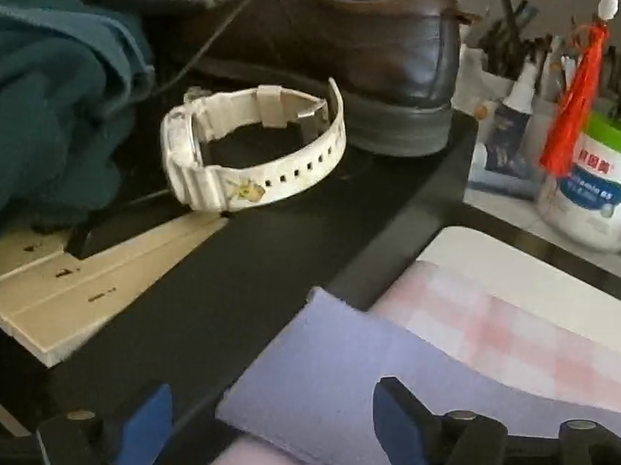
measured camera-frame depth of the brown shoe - 283mm
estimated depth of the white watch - 258mm
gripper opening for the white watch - 85mm
